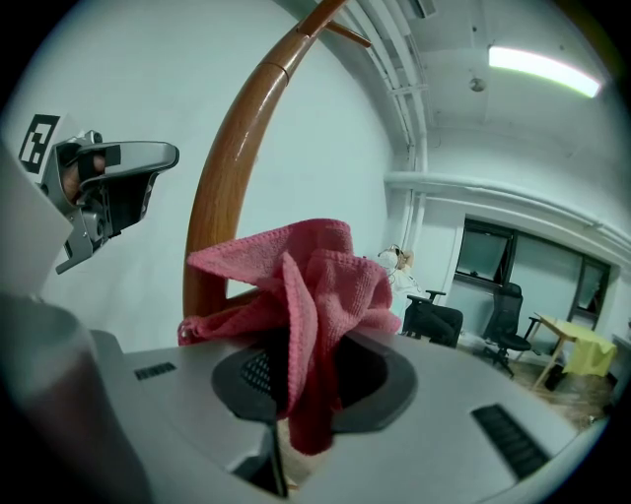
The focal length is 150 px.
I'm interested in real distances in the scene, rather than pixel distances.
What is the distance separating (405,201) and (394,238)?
0.539 m

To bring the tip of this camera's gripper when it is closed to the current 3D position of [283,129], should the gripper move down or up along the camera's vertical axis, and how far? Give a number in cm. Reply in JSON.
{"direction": "up", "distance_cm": 65.5}

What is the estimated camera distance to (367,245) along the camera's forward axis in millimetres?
1659

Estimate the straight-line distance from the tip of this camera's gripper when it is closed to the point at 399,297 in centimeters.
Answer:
113.6

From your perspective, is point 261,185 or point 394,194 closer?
point 261,185

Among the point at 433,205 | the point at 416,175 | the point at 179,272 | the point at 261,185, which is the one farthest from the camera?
the point at 433,205

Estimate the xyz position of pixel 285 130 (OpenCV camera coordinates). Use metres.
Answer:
(-0.147, -0.603, 0.615)

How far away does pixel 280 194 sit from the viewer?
701mm

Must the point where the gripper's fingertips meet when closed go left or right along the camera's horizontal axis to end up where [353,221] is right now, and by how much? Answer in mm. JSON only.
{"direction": "right", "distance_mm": 356}

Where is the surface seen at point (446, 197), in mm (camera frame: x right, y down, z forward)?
(1714, -697, 1500)

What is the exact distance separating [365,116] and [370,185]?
69.0 cm

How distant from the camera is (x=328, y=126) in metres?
0.809

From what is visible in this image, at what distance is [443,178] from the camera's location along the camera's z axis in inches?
45.99

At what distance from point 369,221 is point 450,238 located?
1.150 m

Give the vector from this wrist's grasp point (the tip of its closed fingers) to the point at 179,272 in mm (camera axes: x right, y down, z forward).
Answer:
(-493, 27, 328)

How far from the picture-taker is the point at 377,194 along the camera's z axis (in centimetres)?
157.7

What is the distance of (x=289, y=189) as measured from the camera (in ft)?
2.401

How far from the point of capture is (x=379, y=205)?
5.544ft

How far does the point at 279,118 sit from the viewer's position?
573mm

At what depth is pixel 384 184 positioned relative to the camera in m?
1.680

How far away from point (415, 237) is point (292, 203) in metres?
1.672

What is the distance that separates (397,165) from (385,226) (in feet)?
2.968

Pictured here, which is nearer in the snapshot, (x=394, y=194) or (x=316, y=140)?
(x=316, y=140)

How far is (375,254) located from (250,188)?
1778 mm

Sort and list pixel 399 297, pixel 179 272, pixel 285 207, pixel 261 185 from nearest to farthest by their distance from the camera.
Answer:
pixel 179 272 → pixel 261 185 → pixel 285 207 → pixel 399 297

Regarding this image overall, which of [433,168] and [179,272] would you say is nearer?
[179,272]

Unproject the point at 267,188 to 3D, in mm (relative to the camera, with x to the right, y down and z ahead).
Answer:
(-219, -289, 642)
